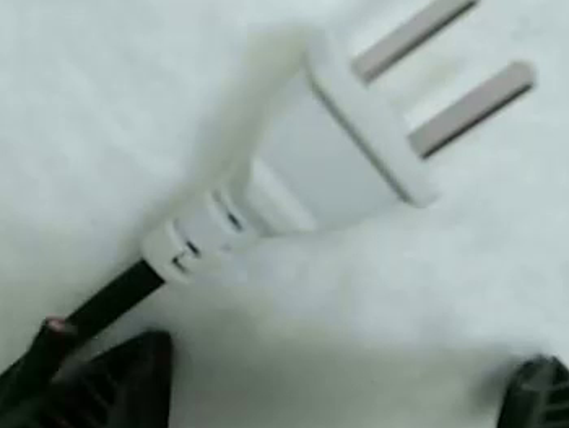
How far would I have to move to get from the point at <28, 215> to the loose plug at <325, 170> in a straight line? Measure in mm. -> It's about 43 mm.
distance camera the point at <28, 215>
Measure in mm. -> I'd say 103 mm.
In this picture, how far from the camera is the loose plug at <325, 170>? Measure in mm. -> Roughly 93 mm from the viewpoint.
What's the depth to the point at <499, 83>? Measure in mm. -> I'd estimate 98 mm.
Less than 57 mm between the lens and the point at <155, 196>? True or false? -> False.
